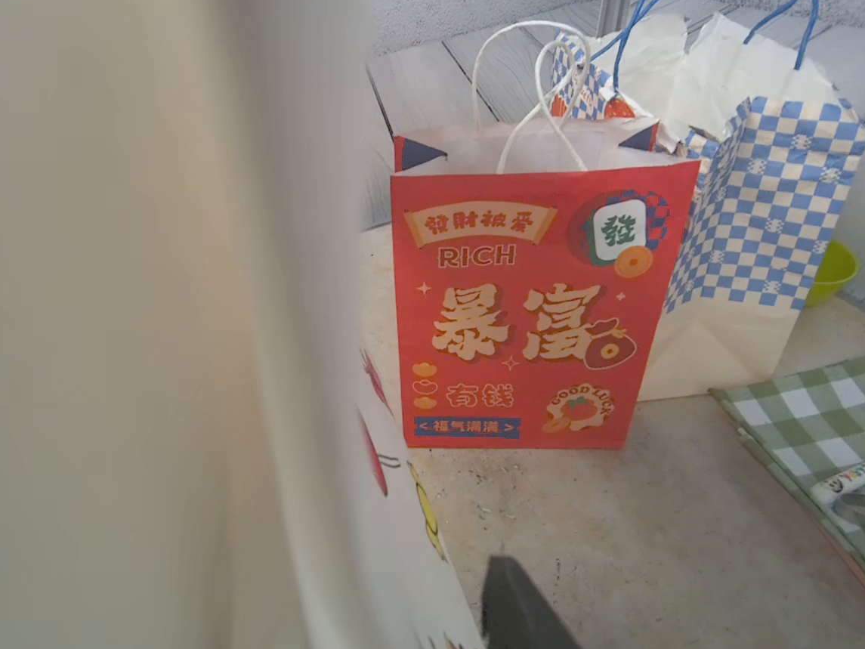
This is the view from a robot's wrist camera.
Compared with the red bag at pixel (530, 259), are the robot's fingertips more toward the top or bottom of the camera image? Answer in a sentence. The robot's fingertips are closer to the bottom edge than the red bag at pixel (530, 259).
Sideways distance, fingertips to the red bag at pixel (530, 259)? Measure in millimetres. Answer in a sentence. To line the gripper up with the red bag at pixel (530, 259), it needs to move 121 mm to the right.
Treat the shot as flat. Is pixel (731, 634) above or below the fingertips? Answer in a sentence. Pixel (731, 634) appears below the fingertips in the shot.
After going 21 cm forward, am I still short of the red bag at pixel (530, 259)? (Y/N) Y.
